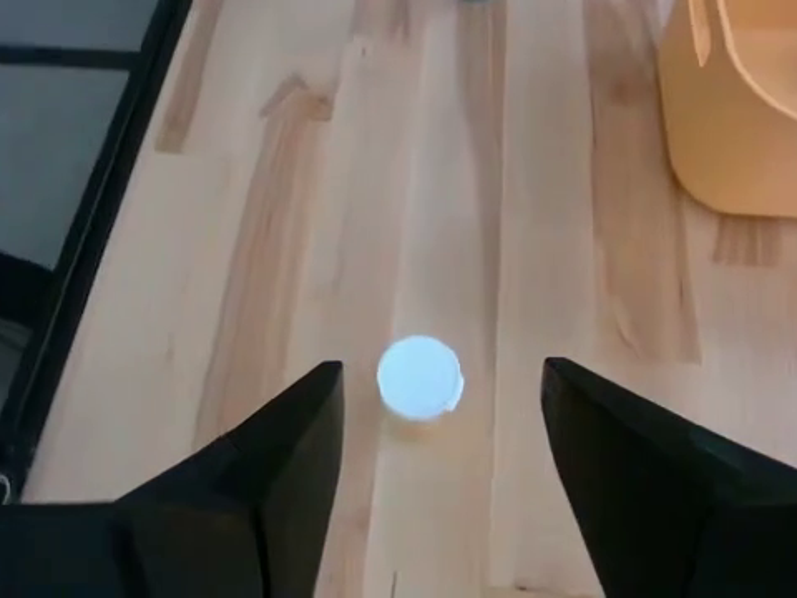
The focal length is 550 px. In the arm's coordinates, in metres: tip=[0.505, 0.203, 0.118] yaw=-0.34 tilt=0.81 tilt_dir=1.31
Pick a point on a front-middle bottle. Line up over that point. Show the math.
Front-middle bottle: pixel (419, 377)
Where the gripper would land: (454, 469)
Gap right in the image ≈ -0.010 m
Gap up in the image ≈ 0.019 m
Image right, in the arm's axes = (cos(yaw), sin(yaw)) = (cos(-0.34), sin(-0.34)) = (0.943, -0.333)
Image up, in the arm's axes = (-sin(yaw), cos(yaw)) = (0.333, 0.943)
Move = gap right × image right + gap up × image up = -0.010 × (0.943, -0.333) + 0.019 × (0.333, 0.943) = (-0.003, 0.021) m
Target = tip + move = (0.505, 0.203) + (-0.003, 0.021) = (0.502, 0.224) m
Distance to move = √((-0.003)² + 0.021²) = 0.021 m
Lined up to begin with (within 0.02 m)? 0.021 ≥ 0.02, so no
